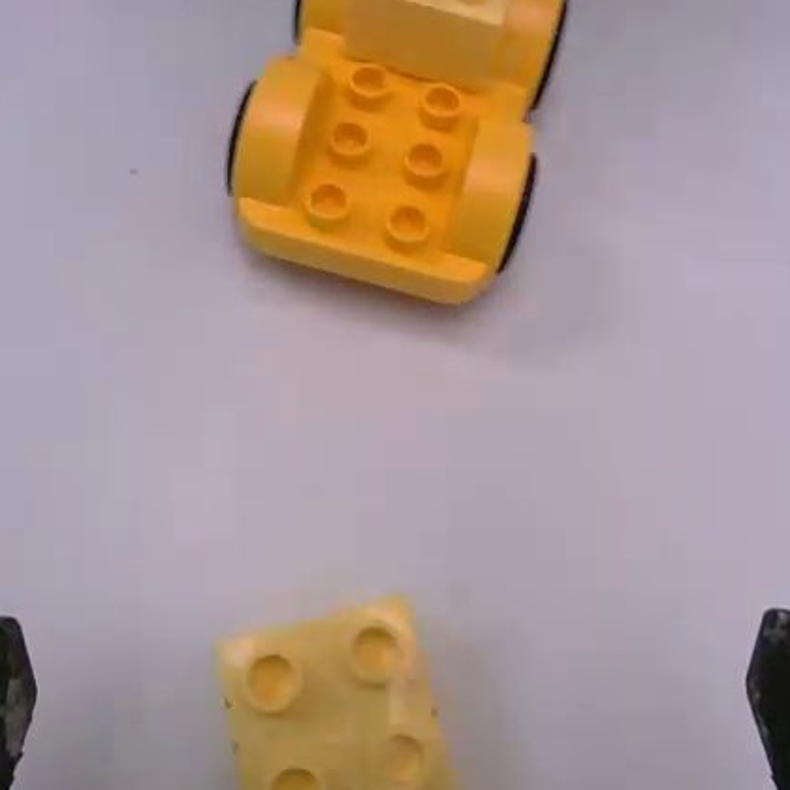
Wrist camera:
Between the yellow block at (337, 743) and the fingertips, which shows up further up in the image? the fingertips
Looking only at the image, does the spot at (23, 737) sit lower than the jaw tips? yes
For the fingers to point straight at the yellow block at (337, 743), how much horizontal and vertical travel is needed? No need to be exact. left by 0.01m, then down by 0.03m
